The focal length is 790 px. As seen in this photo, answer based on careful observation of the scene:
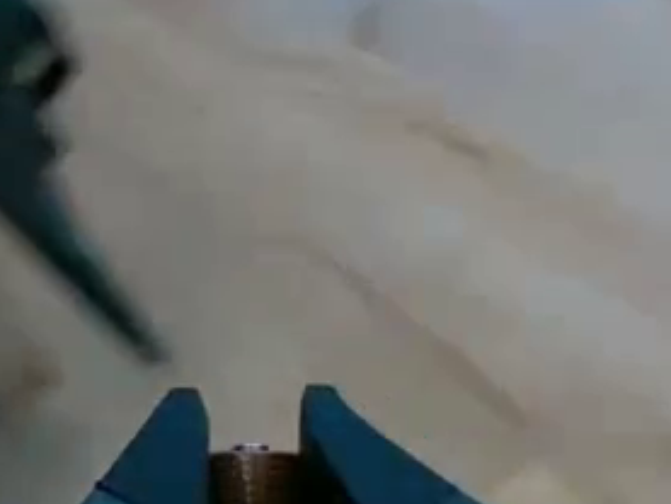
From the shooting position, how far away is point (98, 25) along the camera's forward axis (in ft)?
1.330

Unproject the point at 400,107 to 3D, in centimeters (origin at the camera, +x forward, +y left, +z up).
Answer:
(30.9, -2.3, 5.4)

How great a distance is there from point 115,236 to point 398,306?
112 mm

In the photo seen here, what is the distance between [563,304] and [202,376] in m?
0.105

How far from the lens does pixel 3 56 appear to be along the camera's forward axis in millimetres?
192

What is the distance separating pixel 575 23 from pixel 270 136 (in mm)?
123

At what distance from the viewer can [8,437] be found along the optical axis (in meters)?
0.231

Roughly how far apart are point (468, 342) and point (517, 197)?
0.196 ft

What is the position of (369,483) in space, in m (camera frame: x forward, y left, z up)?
(0.078, -0.003, -0.023)

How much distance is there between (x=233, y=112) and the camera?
1.074 feet

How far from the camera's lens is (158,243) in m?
0.280

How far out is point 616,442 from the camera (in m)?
0.203

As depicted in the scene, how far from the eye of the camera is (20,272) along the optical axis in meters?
0.283

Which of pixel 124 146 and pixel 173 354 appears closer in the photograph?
pixel 173 354

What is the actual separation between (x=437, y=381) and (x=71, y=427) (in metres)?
0.109

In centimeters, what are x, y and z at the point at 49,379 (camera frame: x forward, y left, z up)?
(24.5, 9.3, -4.1)

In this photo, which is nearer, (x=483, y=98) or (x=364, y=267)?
(x=364, y=267)

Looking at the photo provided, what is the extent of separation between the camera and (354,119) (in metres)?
0.309

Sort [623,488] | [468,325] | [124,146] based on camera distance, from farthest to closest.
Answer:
[124,146], [468,325], [623,488]

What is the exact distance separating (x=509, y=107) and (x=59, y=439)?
19.3cm

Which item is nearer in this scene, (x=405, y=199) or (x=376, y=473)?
(x=376, y=473)

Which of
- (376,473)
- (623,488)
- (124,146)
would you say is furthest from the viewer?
(124,146)

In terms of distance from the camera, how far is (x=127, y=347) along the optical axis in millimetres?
249
